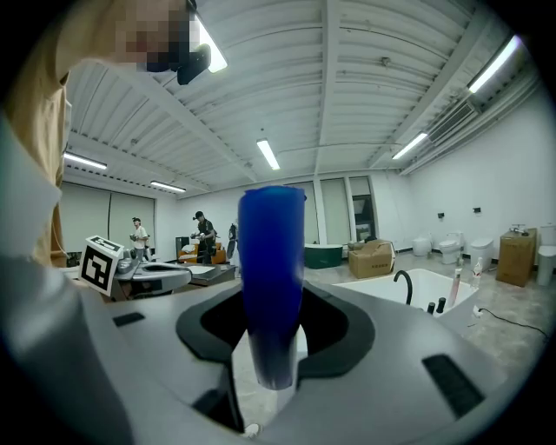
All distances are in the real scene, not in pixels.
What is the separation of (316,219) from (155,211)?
589.5 centimetres

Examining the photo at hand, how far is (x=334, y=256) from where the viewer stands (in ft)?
10.238

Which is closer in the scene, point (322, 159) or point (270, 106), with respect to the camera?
point (270, 106)

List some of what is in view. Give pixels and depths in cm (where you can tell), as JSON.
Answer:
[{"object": "bottle", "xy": [271, 260], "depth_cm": 6.5}, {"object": "tub", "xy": [408, 290]}]

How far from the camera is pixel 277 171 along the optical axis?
12.833ft

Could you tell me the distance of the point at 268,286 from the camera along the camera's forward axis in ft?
0.215

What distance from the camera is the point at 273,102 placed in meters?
1.482

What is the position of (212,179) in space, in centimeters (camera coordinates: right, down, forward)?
(-213.9, -126.6, 397.4)

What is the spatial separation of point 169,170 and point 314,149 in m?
3.801

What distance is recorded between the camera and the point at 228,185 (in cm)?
433.2

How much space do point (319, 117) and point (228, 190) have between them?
3766mm

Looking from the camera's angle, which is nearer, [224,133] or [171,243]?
[224,133]

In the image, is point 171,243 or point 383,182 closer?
point 383,182

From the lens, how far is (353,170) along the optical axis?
364.8 cm

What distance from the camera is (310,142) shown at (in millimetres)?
2506

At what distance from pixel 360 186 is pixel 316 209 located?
1634 millimetres

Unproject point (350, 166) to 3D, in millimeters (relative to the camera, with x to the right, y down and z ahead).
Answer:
(2184, -1535, 3469)

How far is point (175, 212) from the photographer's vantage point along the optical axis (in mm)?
4815
